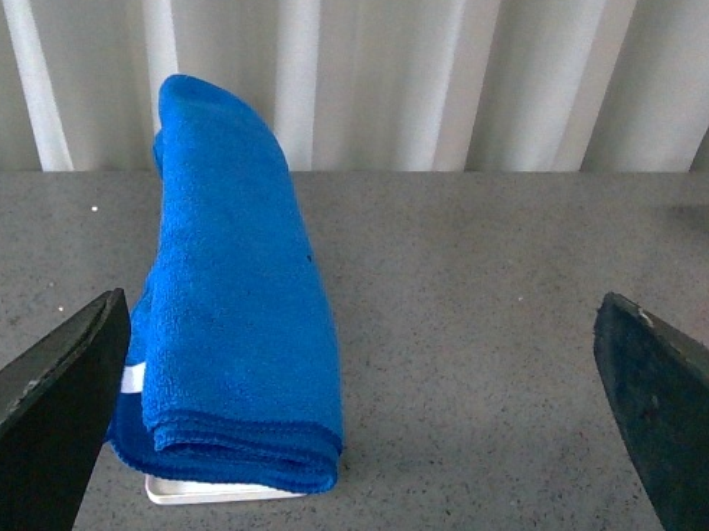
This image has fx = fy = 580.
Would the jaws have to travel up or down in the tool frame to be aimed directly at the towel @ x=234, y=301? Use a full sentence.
To aim directly at the towel @ x=234, y=301, the end effector must shift, in its own frame, down.
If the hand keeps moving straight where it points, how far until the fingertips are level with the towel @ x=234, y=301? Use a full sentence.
In the gripper's forward direction, the gap from the tips to the towel @ x=234, y=301 measures 17.2cm.
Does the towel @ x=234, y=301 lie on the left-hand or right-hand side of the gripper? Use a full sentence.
To center on the towel @ x=234, y=301, the arm must translate left.
